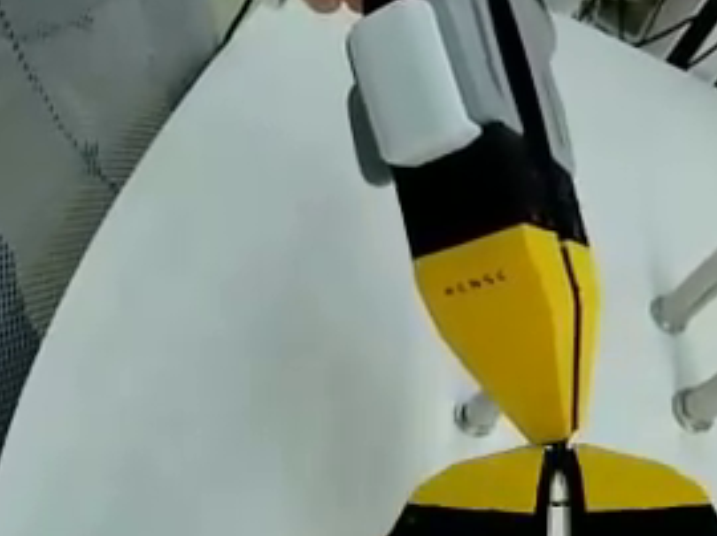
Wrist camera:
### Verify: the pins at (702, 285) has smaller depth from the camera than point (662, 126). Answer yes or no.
yes

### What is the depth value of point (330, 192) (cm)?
It's roughly 28.5 centimetres from the lens.

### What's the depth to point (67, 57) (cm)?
Roughly 23.1 centimetres from the viewpoint.

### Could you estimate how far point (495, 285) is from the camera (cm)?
About 10.6 centimetres from the camera.

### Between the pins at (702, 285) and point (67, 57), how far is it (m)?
They're about 0.338 metres apart.

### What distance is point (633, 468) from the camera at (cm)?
I'd estimate 9.3 centimetres.

